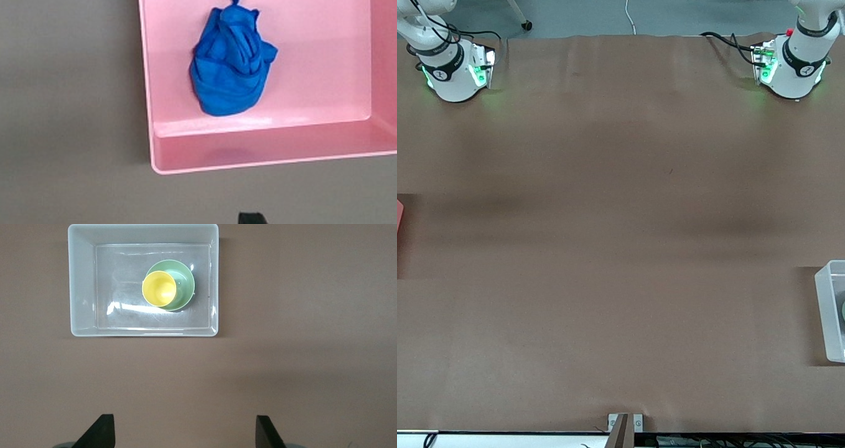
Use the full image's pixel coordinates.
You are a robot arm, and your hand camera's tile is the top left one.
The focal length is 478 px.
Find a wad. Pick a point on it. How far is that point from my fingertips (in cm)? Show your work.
Where the fingertips would meet: pixel (98, 223), depth ≈ 16.4 cm
Wad: pixel (230, 63), depth ≈ 59.6 cm
Forward = object depth - fingertip depth = 59.6 - 16.4 = 43.2 cm
Right of the fingertips ≈ 13.7 cm
Down from the fingertips ≈ -4.3 cm
Total distance = sqrt(forward^2 + right^2 + down^2) = sqrt(43.2^2 + 13.7^2 + (-4.3)^2) = 45.5 cm
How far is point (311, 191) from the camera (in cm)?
65.7
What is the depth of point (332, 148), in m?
0.569
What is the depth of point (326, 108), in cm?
63.9
